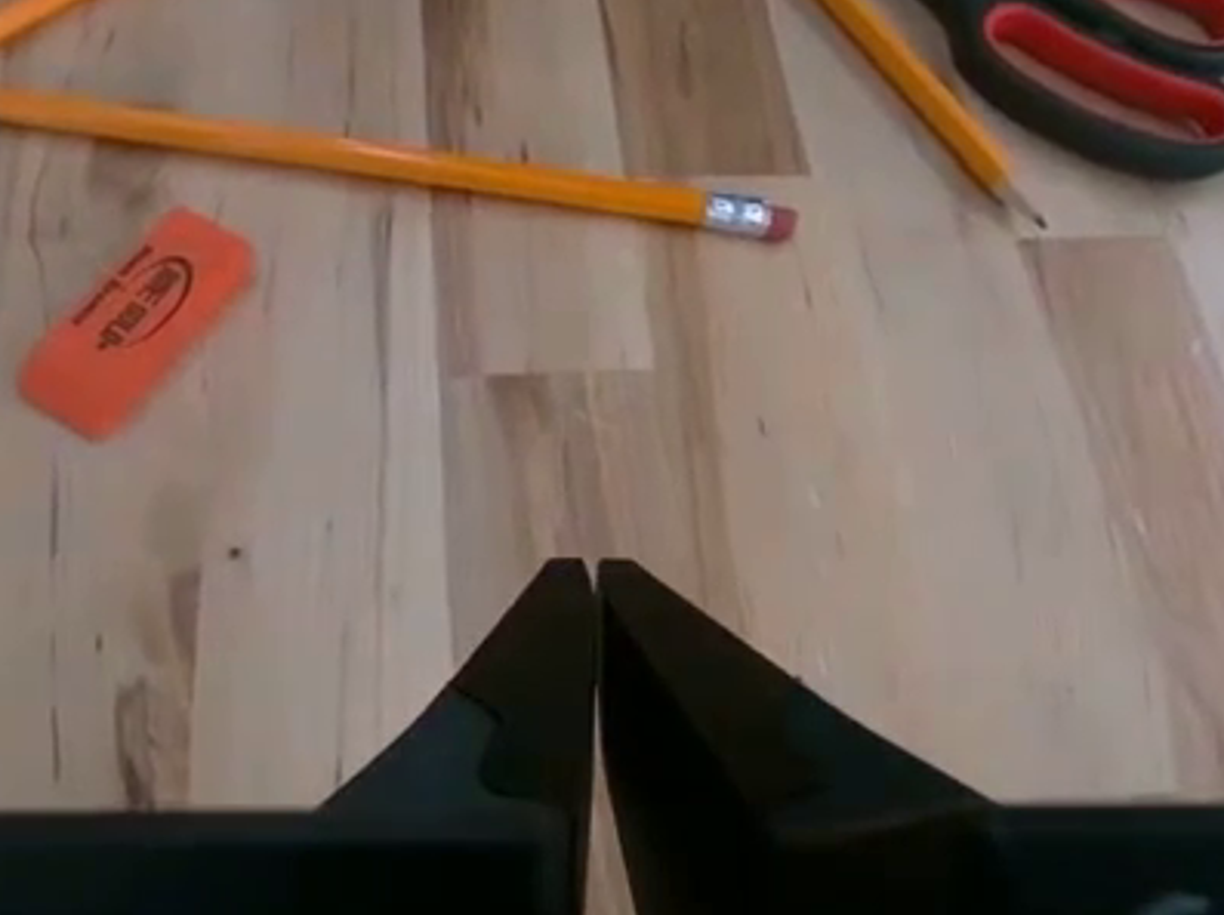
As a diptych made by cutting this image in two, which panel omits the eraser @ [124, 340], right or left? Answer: right
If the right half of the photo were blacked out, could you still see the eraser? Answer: yes
